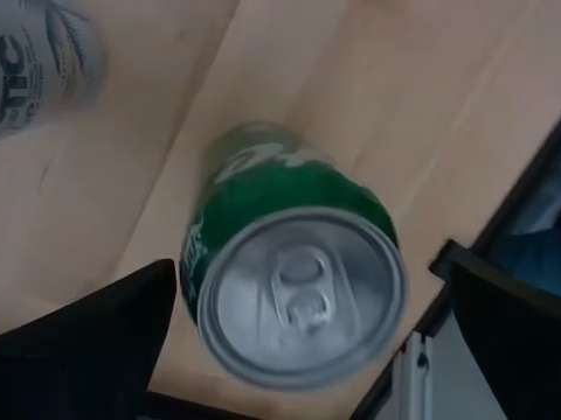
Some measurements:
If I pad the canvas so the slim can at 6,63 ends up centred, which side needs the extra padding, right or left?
left
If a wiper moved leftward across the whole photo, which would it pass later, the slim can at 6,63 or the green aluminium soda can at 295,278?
the slim can
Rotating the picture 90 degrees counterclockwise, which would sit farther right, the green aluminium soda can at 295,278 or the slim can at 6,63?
the green aluminium soda can
